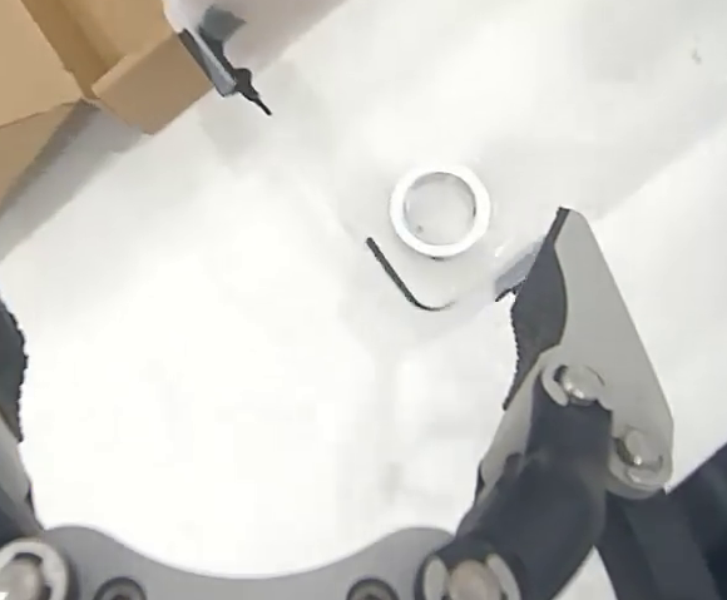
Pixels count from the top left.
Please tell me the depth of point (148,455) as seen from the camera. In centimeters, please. 33.2
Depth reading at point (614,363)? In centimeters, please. 10.4
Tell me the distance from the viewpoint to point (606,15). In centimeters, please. 32.0
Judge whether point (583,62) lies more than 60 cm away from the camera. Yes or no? No.
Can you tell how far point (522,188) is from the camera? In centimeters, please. 32.0
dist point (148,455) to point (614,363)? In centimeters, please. 28.7
